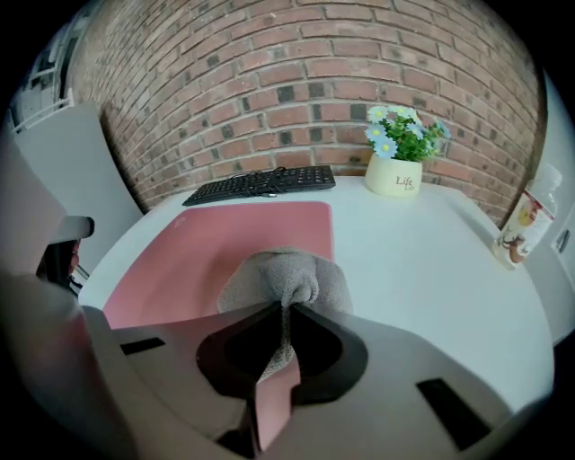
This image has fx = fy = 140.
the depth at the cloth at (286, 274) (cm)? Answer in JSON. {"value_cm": 11.2}
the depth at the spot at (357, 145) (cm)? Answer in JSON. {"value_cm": 31.0}
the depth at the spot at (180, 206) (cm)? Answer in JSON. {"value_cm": 38.4}
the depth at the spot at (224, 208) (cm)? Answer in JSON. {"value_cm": 29.3}
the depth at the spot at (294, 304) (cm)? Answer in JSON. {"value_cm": 10.0}
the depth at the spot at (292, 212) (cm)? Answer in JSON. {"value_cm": 23.9}
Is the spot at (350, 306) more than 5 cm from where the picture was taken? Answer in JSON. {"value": true}
